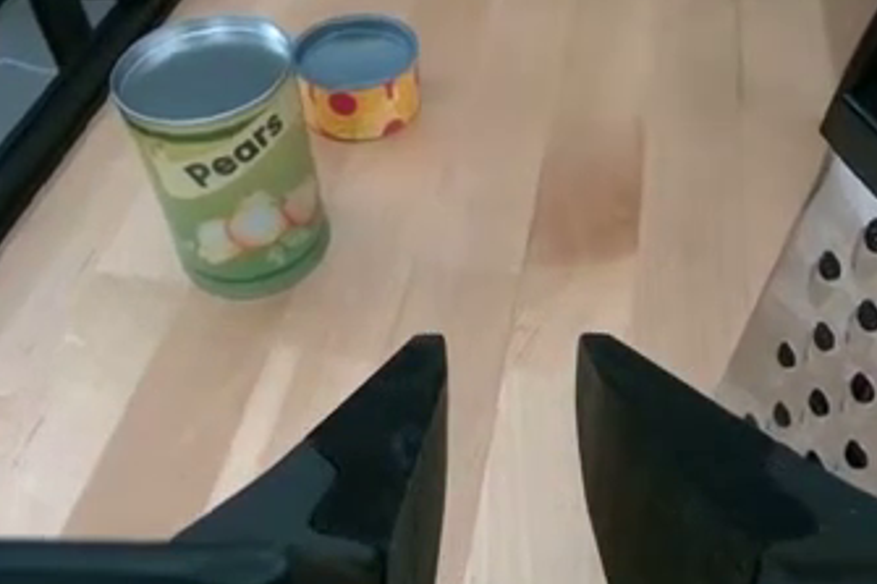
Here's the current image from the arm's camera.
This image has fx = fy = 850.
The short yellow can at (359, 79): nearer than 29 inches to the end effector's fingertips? Yes.
